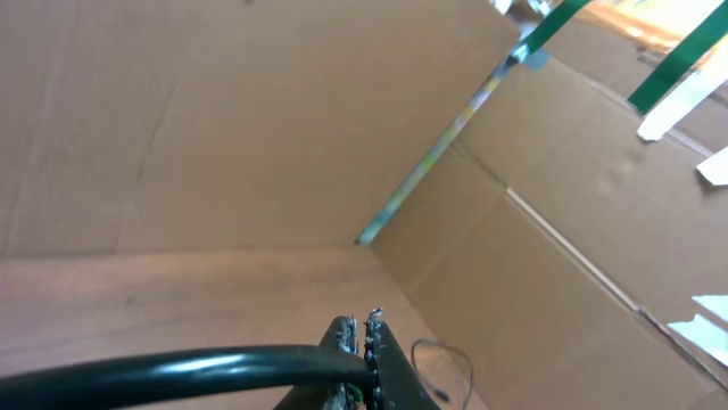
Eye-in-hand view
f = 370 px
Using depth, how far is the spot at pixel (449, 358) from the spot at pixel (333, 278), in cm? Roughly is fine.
39 cm.
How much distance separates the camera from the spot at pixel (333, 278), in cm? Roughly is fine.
100 cm.
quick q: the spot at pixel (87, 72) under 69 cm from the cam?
Yes.
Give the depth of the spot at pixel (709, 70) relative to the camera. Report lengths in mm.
714 mm.
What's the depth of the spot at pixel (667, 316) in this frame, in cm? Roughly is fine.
73 cm.
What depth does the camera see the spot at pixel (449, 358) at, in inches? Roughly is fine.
40 in.
